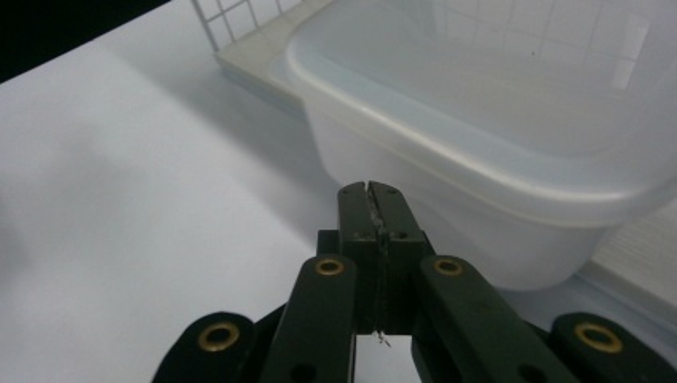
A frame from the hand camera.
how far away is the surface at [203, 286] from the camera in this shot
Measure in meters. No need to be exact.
0.16m from the camera.
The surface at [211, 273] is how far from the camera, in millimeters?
About 166mm from the camera.
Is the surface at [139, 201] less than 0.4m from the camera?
Yes.
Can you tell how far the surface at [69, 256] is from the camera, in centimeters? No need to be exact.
About 18cm from the camera.
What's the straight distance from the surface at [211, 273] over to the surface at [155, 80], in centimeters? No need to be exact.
About 19cm, straight-line.
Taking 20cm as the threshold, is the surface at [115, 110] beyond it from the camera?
Yes.
